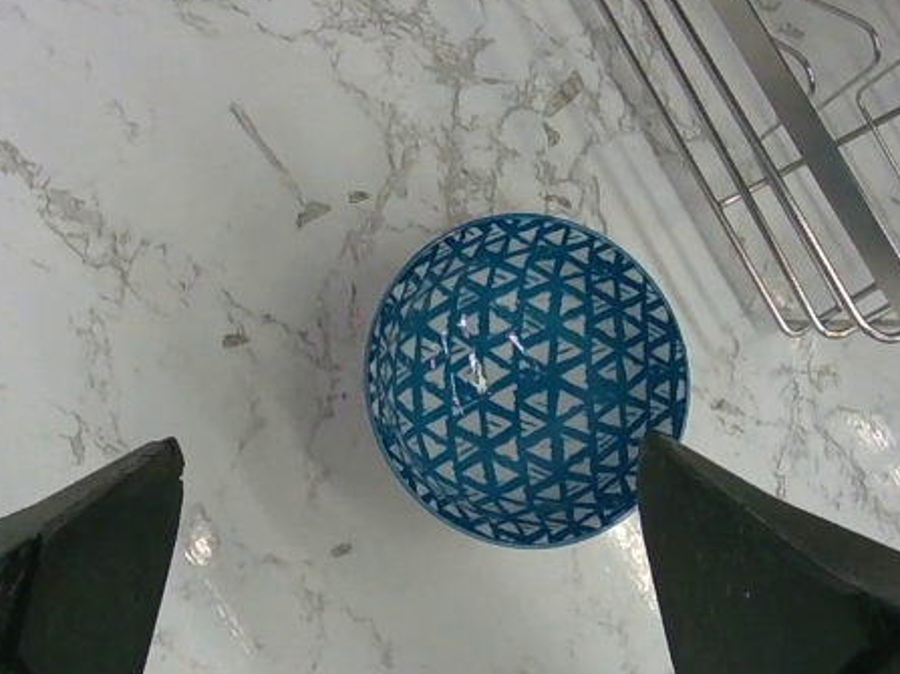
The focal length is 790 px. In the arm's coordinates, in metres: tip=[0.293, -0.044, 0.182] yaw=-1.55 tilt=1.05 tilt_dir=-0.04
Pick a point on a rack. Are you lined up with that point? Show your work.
Rack: pixel (832, 33)
Spot straight below the gripper: (365, 476)
Error right in the image ≈ 0.225 m
Error up in the image ≈ 0.213 m
Image right, in the arm's axes = (cos(yaw), sin(yaw)) = (cos(-1.55), sin(-1.55)) = (0.021, -1.000)
Image up, in the arm's axes = (-sin(yaw), cos(yaw)) = (1.000, 0.021)
Move = error right · image right + error up · image up = 0.225 · (0.021, -1.000) + 0.213 · (1.000, 0.021) = (0.218, -0.221) m
Target = tip + move = (0.293, -0.044) + (0.218, -0.221) = (0.511, -0.265) m
Distance to move = √(0.218² + (-0.221)²) = 0.310 m
Lined up (within 0.02 m)? 0.310 ≥ 0.02, so no
